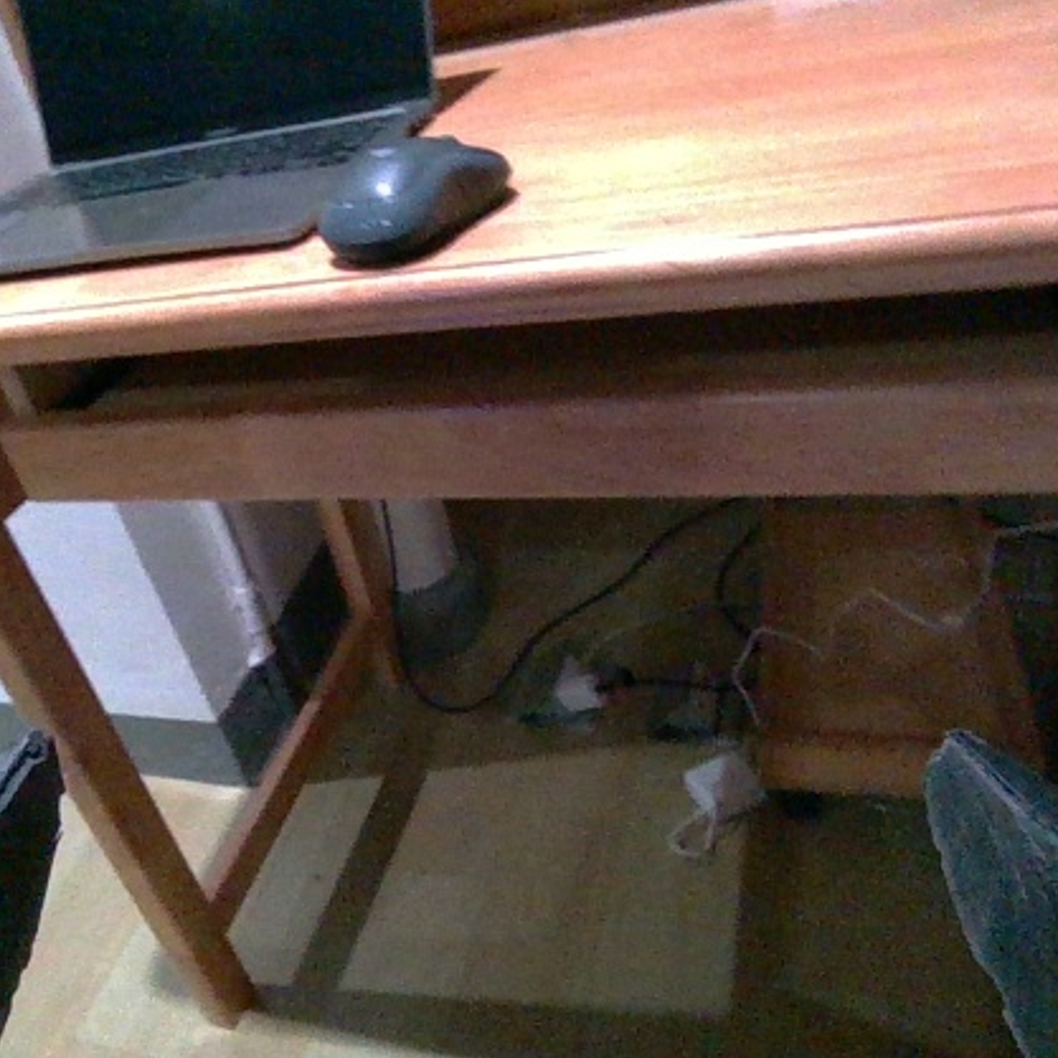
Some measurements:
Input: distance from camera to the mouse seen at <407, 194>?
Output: Close to 15.6 inches.
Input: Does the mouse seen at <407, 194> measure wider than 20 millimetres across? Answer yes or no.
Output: yes
